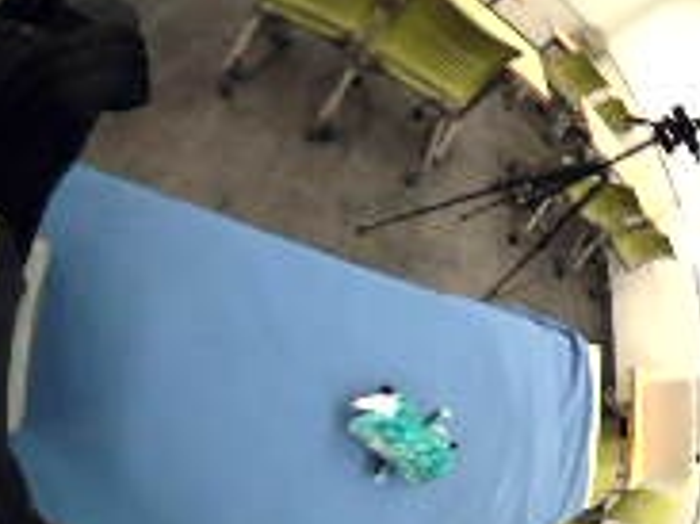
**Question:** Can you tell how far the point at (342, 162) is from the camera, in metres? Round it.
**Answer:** Roughly 1.4 metres.

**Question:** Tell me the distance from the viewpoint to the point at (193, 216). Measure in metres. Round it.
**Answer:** Roughly 0.3 metres.

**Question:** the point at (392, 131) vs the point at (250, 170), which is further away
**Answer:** The point at (392, 131).

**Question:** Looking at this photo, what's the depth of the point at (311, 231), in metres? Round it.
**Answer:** Roughly 1.2 metres.

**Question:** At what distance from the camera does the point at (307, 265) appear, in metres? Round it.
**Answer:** Roughly 0.4 metres.

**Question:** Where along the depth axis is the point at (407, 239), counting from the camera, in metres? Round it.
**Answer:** Roughly 1.4 metres.

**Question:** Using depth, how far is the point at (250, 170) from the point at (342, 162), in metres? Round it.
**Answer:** Roughly 0.4 metres.

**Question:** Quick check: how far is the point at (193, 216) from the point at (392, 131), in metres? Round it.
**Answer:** Roughly 1.5 metres.

